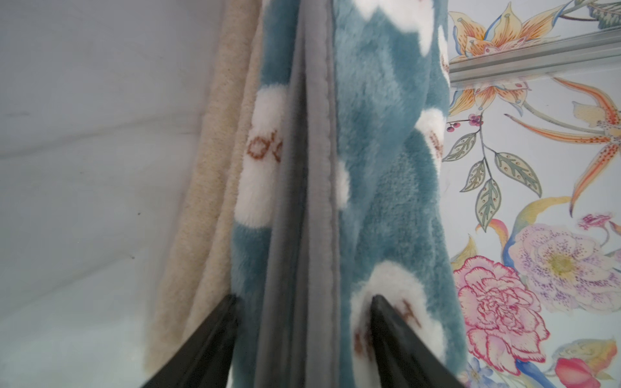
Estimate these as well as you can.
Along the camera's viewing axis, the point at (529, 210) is 36.8 cm out.
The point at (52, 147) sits 7.8 cm from the camera.
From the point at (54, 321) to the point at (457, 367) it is 16.1 cm.
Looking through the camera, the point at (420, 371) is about 5.9 cm away.
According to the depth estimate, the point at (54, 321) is 8.3 cm from the camera.
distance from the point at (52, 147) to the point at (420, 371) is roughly 13.8 cm
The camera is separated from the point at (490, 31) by 38.0 cm.
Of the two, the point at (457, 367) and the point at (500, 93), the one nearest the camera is the point at (457, 367).
